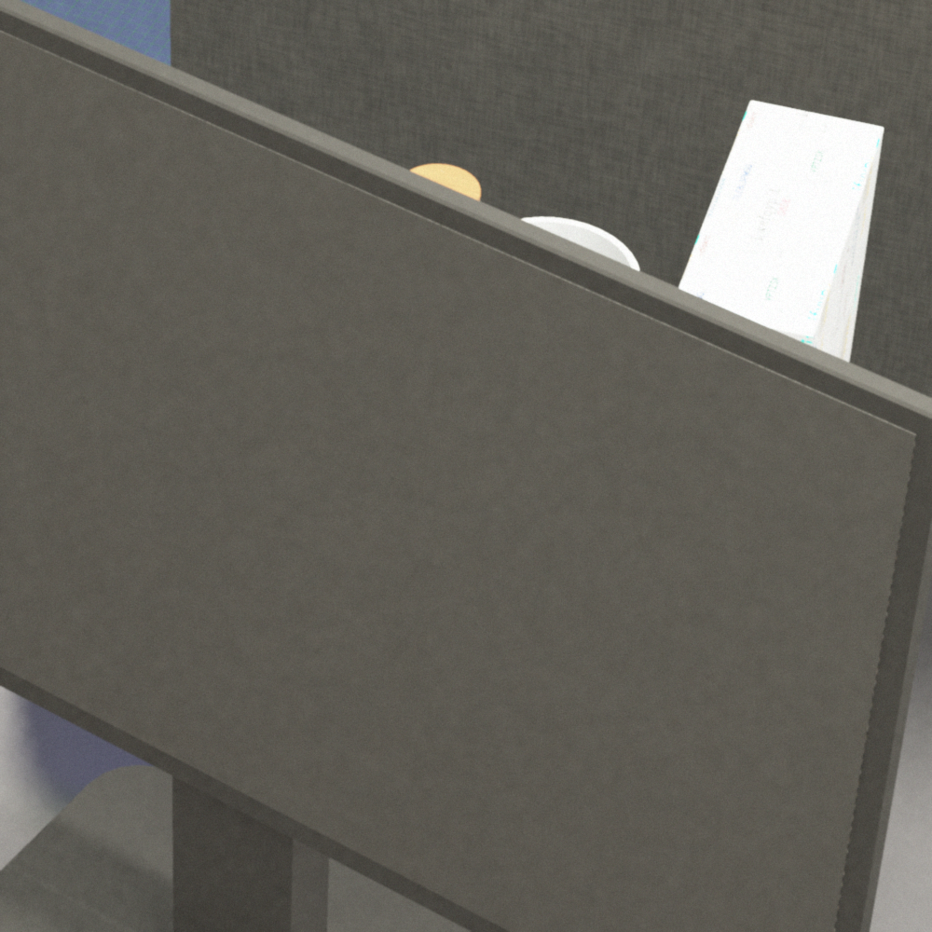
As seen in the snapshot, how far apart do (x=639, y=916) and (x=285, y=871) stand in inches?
6.89

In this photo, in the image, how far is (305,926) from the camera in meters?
1.47

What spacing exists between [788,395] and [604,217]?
40.69 inches

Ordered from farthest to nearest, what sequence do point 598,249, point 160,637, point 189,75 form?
point 598,249, point 160,637, point 189,75

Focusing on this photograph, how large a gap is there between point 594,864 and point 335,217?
0.26m

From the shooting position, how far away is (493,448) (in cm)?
122.9

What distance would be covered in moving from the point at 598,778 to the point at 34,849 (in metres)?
0.34

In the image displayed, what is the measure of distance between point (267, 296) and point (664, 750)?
0.645 ft

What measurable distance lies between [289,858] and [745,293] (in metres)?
0.29

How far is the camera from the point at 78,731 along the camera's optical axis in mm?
1615

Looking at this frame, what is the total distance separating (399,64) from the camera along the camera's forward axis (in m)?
2.15

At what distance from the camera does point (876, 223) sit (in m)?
2.10

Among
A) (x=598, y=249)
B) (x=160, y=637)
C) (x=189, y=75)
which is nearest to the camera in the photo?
(x=189, y=75)

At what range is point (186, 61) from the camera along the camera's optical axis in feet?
7.24

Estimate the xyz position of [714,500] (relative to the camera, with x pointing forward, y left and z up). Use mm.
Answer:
(1185, -76, -11)

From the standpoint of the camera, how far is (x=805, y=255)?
5.076 ft

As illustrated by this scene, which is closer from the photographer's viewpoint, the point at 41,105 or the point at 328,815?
the point at 41,105

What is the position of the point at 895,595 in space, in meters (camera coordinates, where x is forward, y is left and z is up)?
(1.165, -0.129, -0.039)

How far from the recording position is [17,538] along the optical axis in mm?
1401

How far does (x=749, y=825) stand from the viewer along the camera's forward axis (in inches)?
49.68

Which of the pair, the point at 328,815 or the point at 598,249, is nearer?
the point at 328,815

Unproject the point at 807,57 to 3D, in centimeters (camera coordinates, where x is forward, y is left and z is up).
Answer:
(205.0, -18.1, 21.7)

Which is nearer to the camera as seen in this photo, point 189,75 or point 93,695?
point 189,75
